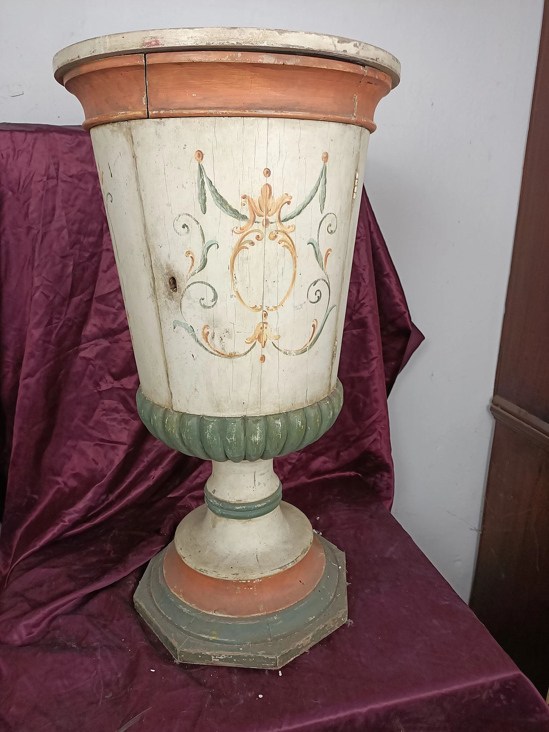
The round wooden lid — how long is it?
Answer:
I'd put the round wooden lid at 48.4 cm.
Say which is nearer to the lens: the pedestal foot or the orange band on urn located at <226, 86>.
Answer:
The orange band on urn, by the look of it.
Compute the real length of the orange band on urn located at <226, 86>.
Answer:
48.1 cm.
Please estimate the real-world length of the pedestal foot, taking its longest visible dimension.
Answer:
close to 36.0 cm
